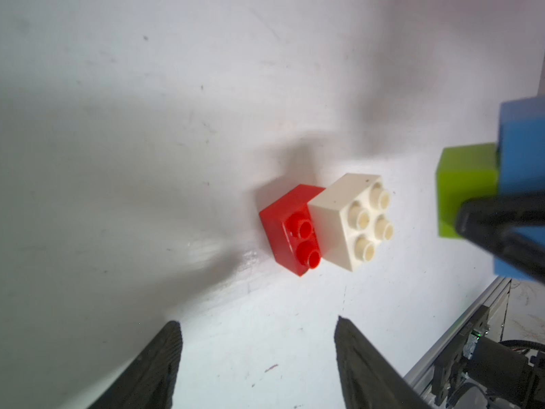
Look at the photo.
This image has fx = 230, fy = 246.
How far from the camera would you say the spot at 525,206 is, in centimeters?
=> 8.7 cm
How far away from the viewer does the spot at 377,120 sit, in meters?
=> 0.156 m
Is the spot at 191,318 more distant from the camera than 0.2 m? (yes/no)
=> No
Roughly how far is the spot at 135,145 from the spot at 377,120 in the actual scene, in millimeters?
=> 145 mm
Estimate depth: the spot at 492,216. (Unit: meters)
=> 0.092 m
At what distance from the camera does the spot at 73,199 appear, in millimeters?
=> 72 mm
